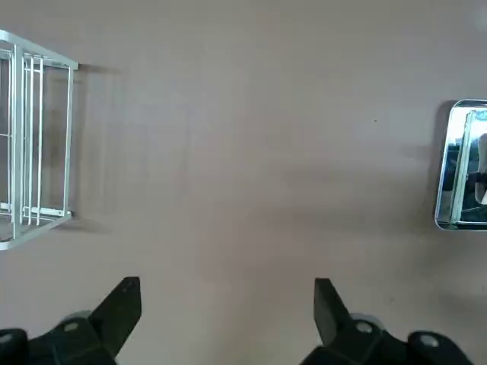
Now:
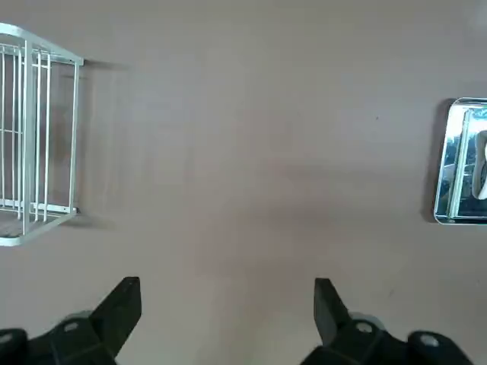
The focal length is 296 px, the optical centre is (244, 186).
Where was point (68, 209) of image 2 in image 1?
[62, 212]
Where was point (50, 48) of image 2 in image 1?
[42, 52]
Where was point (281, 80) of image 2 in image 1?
[276, 82]
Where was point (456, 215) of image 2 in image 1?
[459, 221]
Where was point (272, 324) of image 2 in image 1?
[269, 331]
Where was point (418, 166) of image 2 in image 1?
[418, 170]
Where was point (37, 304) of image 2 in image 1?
[32, 308]
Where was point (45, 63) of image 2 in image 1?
[37, 67]
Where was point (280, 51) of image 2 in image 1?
[275, 53]
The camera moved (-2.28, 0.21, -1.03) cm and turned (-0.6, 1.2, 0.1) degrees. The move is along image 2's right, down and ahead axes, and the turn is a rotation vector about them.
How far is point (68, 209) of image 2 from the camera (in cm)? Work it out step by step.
Match in image 1: (62, 212)
Lens distortion: small
Corrected for the turn = (62, 212) rotated by (0.6, -1.2, -0.1) degrees = (54, 210)
Parallax in x = 54 - 68 = -14 px
Pixels from centre = 54 - 244 = -190 px
Depth = (focal length · move right - pixels from centre · move ahead) / parallax = (296 · (-2.28) - (-190) · (-1.03)) / (-14) = (-674.88 - 195.7) / (-14) = -870.58 / (-14) = 62.2 cm
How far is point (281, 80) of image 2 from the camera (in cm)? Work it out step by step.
Match in image 1: (276, 82)
Lens distortion: small
Corrected for the turn = (276, 82) rotated by (0.6, -1.2, -0.1) degrees = (270, 79)
Parallax in x = 270 - 281 = -11 px
Pixels from centre = 270 - 244 = 26 px
Depth = (focal length · move right - pixels from centre · move ahead) / parallax = (296 · (-2.28) - 26 · (-1.03)) / (-11) = (-674.88 - (-26.78)) / (-11) = -648.1 / (-11) = 58.9 cm
